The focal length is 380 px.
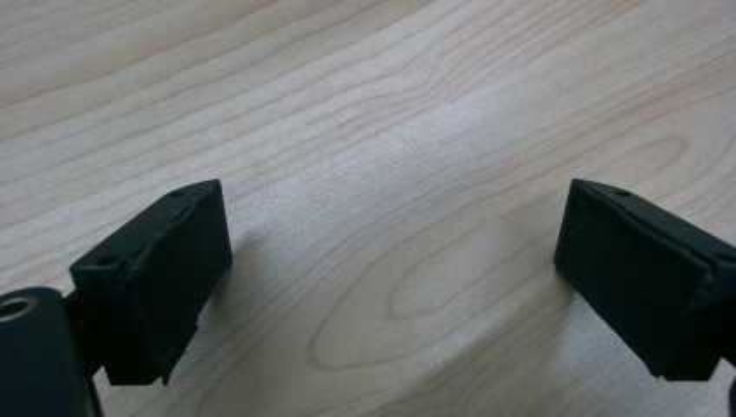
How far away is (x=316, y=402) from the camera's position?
87 mm

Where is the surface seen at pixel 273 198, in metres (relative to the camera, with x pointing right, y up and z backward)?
(-0.027, 0.003, -0.107)

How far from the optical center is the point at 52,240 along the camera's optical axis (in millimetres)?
101

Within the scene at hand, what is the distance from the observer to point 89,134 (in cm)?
11.3

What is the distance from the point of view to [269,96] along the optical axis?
4.73 inches

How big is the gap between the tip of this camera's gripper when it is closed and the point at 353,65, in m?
0.054

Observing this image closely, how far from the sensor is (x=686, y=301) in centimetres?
6.1

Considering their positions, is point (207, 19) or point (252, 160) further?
point (207, 19)

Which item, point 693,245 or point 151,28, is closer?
point 693,245

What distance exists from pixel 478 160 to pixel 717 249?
2.41 inches

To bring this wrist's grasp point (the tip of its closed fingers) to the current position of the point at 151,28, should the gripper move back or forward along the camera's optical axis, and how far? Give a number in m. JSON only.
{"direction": "forward", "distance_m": 0.018}

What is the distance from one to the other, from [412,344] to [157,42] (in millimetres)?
127

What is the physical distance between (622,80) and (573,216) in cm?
7.3

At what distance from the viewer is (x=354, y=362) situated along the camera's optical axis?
0.091 m

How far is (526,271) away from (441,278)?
2.3 centimetres

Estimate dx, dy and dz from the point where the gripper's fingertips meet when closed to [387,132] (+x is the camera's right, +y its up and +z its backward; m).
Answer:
(-0.004, 0.025, -0.004)

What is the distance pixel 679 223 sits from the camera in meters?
0.068

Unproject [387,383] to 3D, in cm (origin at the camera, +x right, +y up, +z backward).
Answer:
(0.5, -4.1, -8.9)

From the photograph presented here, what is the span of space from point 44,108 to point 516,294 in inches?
5.93

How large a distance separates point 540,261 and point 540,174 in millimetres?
27

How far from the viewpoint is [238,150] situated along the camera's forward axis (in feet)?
0.369

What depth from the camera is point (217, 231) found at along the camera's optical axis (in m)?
0.084

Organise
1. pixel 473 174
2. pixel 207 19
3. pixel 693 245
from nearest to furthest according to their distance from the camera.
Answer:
pixel 693 245 < pixel 473 174 < pixel 207 19

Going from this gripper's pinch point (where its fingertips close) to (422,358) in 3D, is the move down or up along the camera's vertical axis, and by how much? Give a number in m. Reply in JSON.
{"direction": "down", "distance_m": 0.034}

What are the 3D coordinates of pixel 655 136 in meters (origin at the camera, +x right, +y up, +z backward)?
(0.090, 0.023, -0.118)

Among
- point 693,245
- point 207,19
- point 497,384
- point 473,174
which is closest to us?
point 693,245

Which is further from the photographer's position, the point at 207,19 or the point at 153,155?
the point at 207,19
